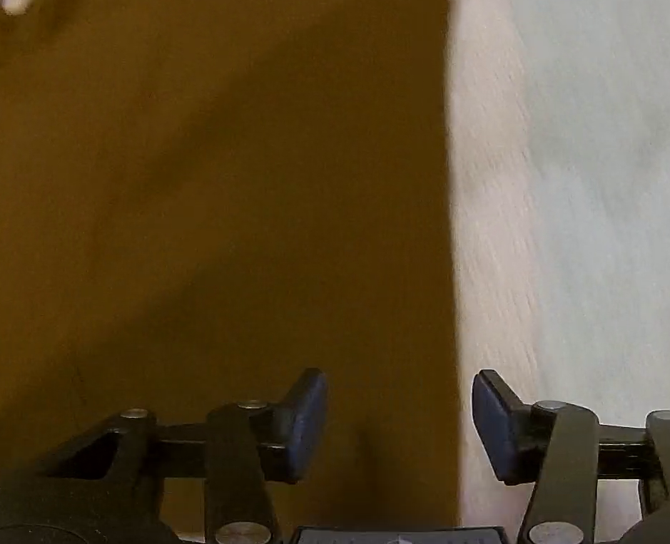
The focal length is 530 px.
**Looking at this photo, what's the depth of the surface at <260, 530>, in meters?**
0.061 m

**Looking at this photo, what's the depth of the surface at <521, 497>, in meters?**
0.157 m

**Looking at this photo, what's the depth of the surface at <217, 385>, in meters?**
0.195 m

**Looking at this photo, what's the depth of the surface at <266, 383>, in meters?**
0.191 m

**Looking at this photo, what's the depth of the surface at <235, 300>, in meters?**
0.206 m

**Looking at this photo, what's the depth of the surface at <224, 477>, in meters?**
0.071 m

